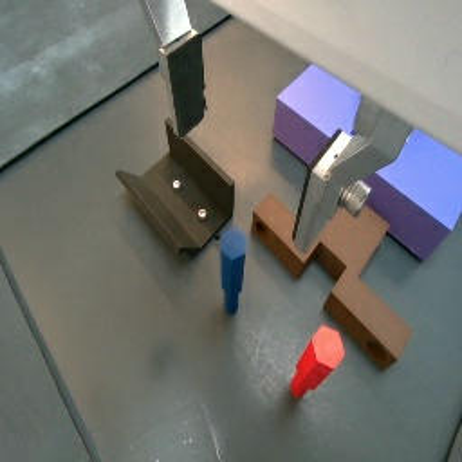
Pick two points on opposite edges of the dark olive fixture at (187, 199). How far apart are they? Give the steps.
Actual size: about 11.9 cm
Edge pixels: (153, 165), (218, 230)
Size in the image = sqrt((218 - 153)^2 + (230 - 165)^2) = 92 px
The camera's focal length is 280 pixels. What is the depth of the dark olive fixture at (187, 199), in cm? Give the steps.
Distance = focal length * actual size / size in the image = 280 * 11.9 / 92 = 36.2 cm
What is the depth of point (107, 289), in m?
0.315
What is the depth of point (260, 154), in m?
0.404
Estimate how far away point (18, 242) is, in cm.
34.2
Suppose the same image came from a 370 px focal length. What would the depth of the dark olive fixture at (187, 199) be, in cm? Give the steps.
Distance = focal length * actual size / size in the image = 370 * 11.9 / 92 = 47.9 cm
